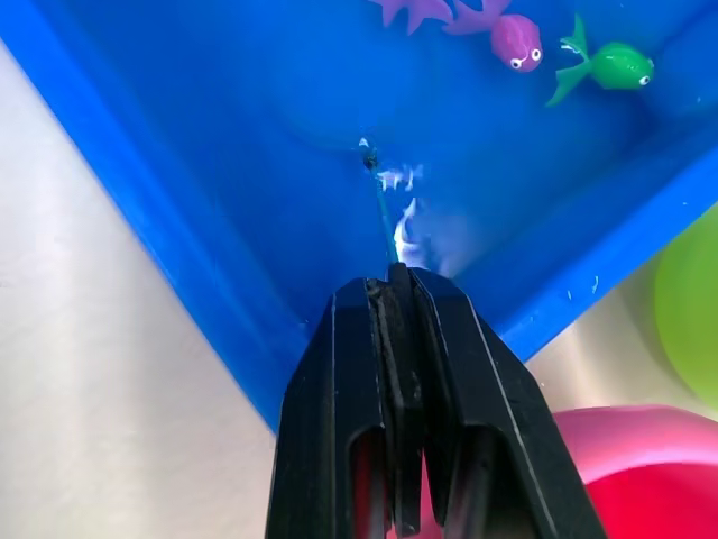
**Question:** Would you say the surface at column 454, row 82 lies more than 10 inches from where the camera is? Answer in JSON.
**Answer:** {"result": false}

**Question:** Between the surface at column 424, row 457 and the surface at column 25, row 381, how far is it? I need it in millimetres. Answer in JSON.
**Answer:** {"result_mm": 156}

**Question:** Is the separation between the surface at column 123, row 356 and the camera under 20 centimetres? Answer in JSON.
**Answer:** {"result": true}

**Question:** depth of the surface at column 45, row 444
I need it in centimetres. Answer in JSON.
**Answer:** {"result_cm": 15.4}

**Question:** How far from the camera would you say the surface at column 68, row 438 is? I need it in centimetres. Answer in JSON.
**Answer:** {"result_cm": 15.5}

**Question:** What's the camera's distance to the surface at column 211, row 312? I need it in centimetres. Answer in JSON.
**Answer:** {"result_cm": 8.8}

